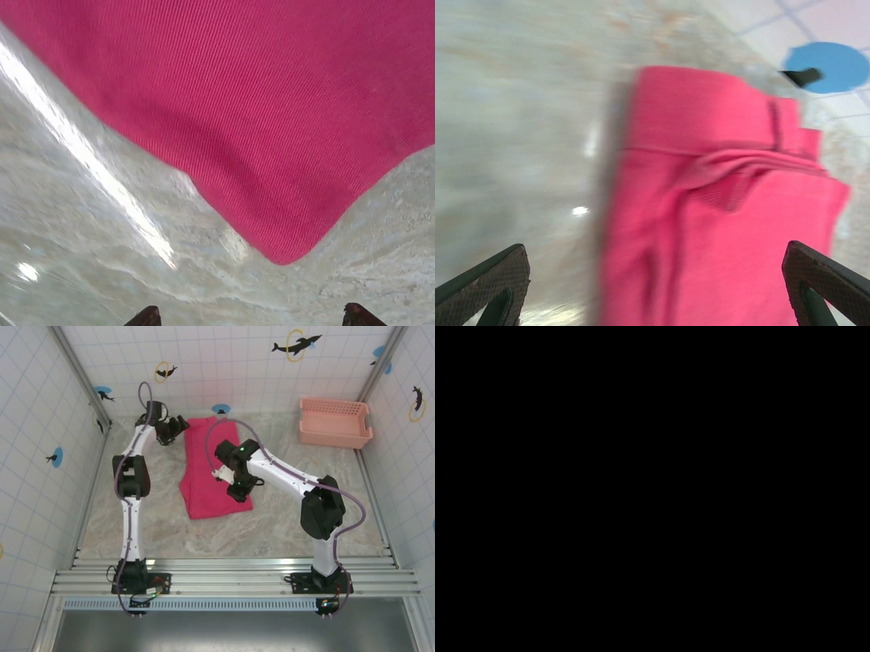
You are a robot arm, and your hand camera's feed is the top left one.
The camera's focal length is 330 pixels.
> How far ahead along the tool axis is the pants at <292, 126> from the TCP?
0.099 meters.
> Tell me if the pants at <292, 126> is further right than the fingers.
Yes.
